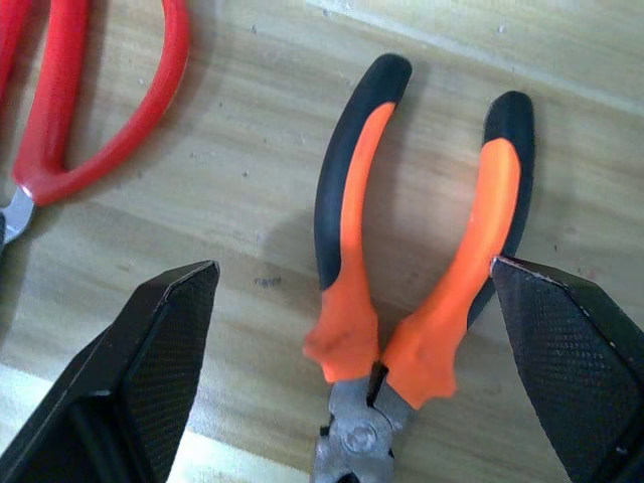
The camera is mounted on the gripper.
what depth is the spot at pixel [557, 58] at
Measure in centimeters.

12.5

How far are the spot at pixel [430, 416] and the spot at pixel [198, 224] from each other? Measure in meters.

0.096

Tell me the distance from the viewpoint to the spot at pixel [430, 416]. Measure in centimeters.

12.5

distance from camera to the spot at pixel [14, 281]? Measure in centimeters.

12.7

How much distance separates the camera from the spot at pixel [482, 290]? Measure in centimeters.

11.0

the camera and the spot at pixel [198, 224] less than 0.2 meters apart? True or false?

true

